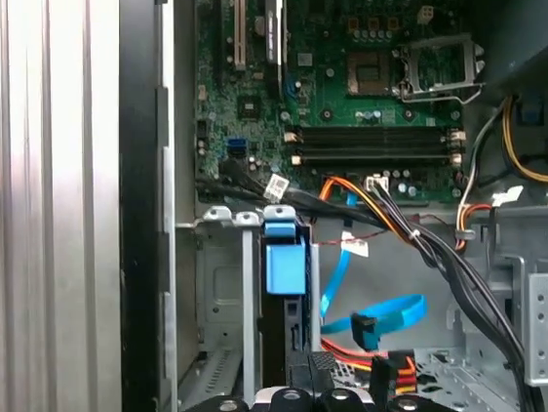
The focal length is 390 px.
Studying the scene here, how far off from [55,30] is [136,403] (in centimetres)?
36.6

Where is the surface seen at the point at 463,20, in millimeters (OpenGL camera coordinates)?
(172, 168, -349)

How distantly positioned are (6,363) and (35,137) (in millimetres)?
222

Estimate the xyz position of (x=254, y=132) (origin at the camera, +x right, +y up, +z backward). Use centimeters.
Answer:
(-1.8, 6.7, -35.9)

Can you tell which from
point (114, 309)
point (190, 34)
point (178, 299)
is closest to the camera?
point (178, 299)

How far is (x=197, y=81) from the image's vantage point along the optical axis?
14.28 inches

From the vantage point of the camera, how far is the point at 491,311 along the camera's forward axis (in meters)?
0.250

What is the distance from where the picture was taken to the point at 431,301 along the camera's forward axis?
365mm

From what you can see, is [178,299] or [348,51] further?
[348,51]

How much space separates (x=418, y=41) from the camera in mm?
350

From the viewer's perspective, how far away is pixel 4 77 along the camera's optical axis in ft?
1.270

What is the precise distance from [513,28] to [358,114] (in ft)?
0.436

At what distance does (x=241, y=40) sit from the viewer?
1.143 ft

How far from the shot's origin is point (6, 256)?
0.378 m

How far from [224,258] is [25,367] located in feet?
0.728

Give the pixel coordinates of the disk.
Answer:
(285, 274)

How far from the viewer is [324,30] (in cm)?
36.2

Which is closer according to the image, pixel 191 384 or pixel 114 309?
pixel 191 384

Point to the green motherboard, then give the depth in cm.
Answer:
[365, 89], 35.6 cm
